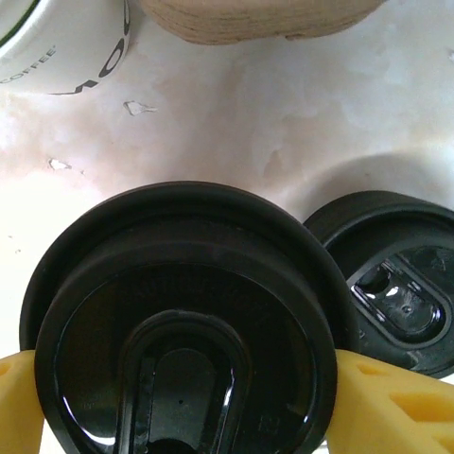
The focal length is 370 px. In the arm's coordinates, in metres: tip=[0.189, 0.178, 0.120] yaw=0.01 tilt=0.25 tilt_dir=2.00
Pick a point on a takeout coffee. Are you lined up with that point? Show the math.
Takeout coffee: pixel (182, 284)
Spot straight below the gripper: (184, 371)
Gap right in the picture ≈ 0.000 m
Gap up in the picture ≈ 0.026 m
Picture right, in the arm's axes = (cos(yaw), sin(yaw)) = (cos(0.01), sin(0.01)) = (1.000, 0.010)
Picture up, in the arm's axes = (-sin(yaw), cos(yaw)) = (-0.010, 1.000)
Move = gap right × picture right + gap up × picture up = 0.000 × (1.000, 0.010) + 0.026 × (-0.010, 1.000) = (0.000, 0.026) m
Target = tip + move = (0.189, 0.178) + (0.000, 0.026) = (0.189, 0.204) m
Distance to move = √(0.000² + 0.026²) = 0.026 m
Lined up (within 0.02 m)? 0.026 ≥ 0.02, so no
